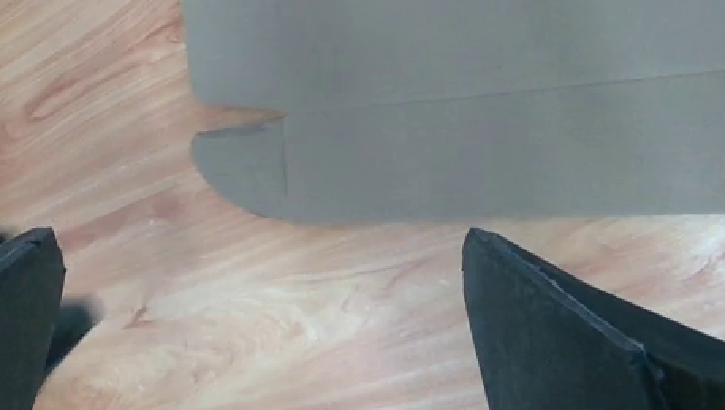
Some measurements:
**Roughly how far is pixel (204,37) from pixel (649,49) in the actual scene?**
0.230 metres

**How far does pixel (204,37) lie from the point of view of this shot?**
0.387 metres

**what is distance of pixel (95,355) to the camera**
0.434 metres

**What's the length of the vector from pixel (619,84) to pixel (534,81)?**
0.036 metres

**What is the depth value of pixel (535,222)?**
0.337 metres

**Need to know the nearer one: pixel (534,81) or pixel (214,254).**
pixel (534,81)

